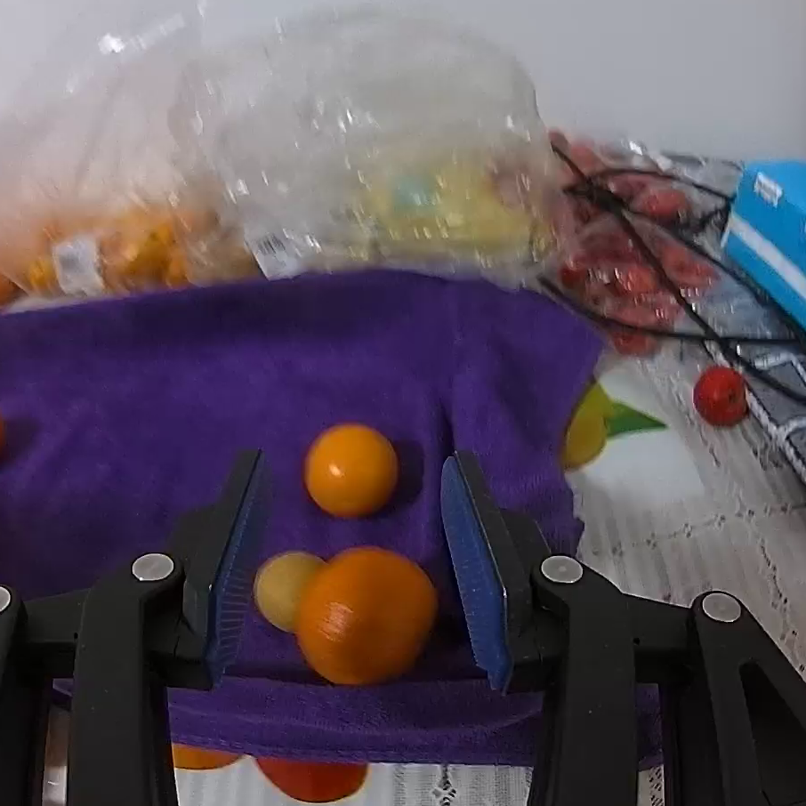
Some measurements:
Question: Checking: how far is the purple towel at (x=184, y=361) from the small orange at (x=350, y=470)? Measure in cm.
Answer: Just about 14 cm.

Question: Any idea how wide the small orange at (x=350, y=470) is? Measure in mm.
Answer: Just about 35 mm.

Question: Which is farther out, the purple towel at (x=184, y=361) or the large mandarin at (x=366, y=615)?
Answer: The purple towel is further.

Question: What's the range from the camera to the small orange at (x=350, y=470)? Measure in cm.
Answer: Depth: 19 cm.

